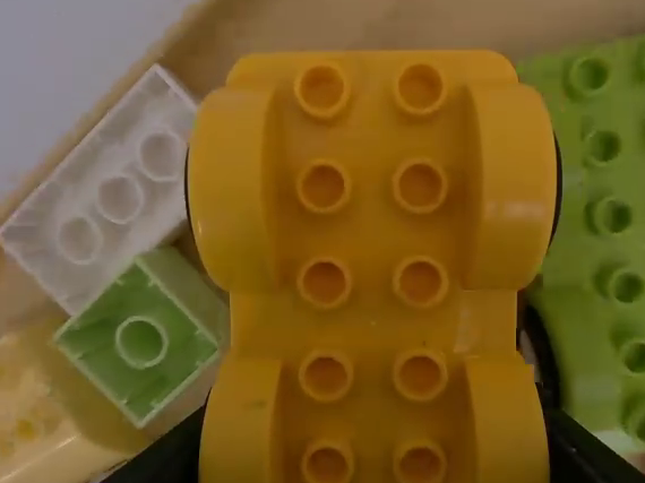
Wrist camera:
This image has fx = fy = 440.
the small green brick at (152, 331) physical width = 0.037 m
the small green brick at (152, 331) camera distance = 0.114 m
